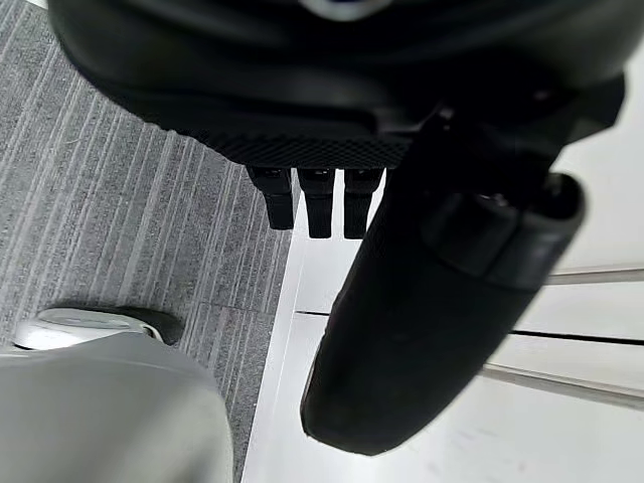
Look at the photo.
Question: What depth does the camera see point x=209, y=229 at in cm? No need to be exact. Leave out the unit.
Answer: 60

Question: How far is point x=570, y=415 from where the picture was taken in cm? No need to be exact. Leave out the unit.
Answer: 18

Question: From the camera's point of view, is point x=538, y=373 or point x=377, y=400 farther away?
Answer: point x=538, y=373

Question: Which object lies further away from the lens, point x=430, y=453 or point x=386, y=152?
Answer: point x=430, y=453

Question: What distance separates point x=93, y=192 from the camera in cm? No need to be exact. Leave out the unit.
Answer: 51

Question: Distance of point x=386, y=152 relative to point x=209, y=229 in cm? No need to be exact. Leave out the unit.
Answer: 59

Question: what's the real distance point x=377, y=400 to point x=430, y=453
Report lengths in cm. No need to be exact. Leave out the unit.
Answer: 24

